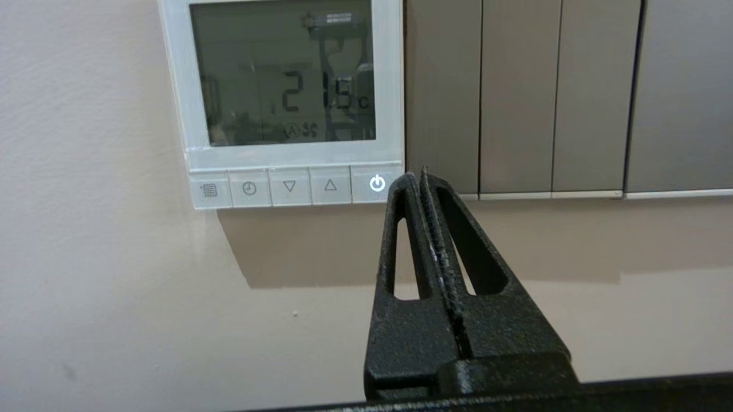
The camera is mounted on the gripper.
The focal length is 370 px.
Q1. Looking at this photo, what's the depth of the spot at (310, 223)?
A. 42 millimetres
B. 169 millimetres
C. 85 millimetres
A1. B.

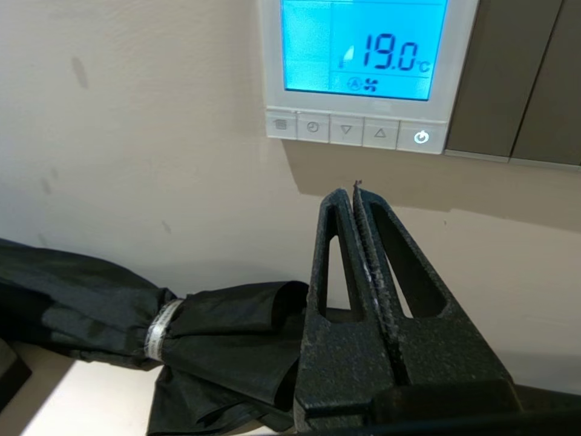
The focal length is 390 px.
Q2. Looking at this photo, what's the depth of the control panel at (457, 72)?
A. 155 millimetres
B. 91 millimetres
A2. A.

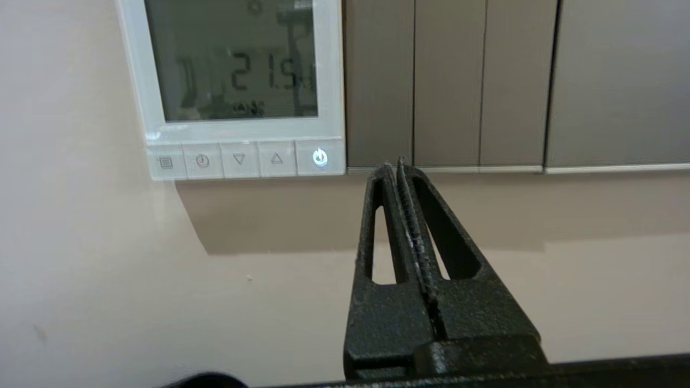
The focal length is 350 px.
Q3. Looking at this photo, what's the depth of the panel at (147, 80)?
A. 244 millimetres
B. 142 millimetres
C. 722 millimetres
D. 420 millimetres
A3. B.

